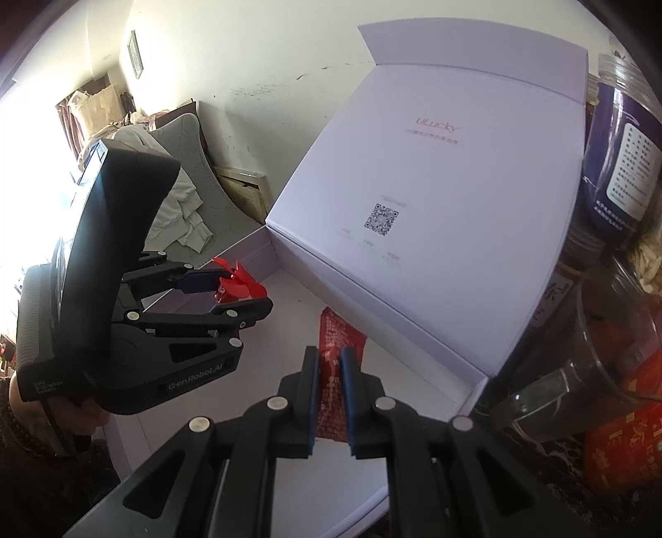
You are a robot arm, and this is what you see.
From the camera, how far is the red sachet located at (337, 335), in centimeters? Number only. 12.6
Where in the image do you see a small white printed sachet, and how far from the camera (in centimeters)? Not in view.
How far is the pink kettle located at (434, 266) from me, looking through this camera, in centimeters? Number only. No pink kettle in view.
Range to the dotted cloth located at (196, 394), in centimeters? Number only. Not in the image.
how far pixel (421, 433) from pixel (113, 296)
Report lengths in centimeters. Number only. 11.0
